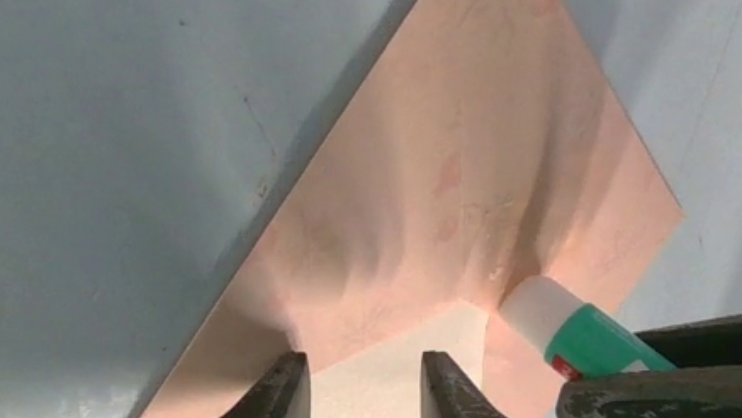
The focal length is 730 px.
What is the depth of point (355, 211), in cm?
14.1
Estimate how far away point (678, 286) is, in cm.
28.2
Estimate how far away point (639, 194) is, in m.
0.22
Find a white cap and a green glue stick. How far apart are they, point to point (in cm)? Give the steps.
White cap: at (540, 305), depth ≈ 18.8 cm
Green glue stick: at (581, 338), depth ≈ 17.9 cm
Difference in the image plane ≈ 1.1 cm
Depth difference = 18.8 − 17.9 = 0.9 cm
Total distance = √(difference in the image plane² + depth difference²) = √(1.1² + 0.9²) = 1.4 cm
